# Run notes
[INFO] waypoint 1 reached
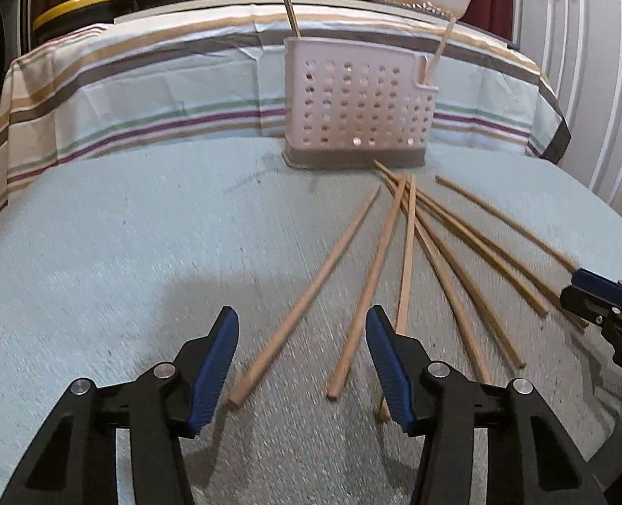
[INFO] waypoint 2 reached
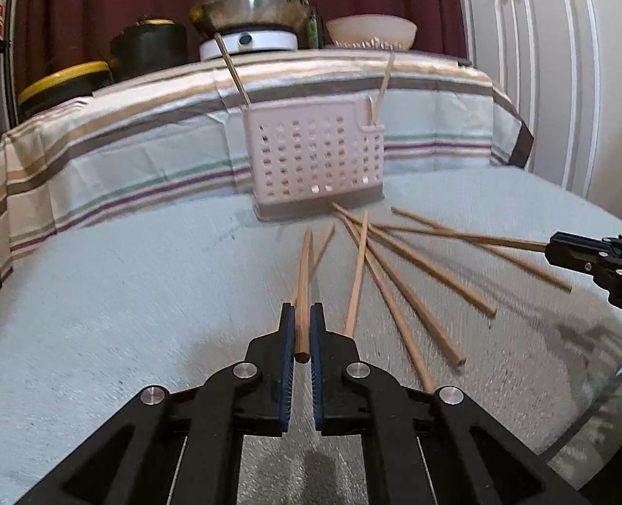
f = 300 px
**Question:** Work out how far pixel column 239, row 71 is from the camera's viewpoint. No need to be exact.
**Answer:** 48 cm

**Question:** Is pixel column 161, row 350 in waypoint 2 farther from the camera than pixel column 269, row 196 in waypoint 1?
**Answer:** no

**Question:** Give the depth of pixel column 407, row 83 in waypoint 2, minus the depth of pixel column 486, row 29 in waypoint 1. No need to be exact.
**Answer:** -16 cm

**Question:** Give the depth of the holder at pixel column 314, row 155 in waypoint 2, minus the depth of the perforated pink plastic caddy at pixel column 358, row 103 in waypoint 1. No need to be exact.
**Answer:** 7 cm

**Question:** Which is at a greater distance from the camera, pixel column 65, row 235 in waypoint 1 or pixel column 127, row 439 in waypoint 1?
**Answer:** pixel column 65, row 235 in waypoint 1

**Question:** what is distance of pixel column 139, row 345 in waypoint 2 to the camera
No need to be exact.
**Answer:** 20 cm

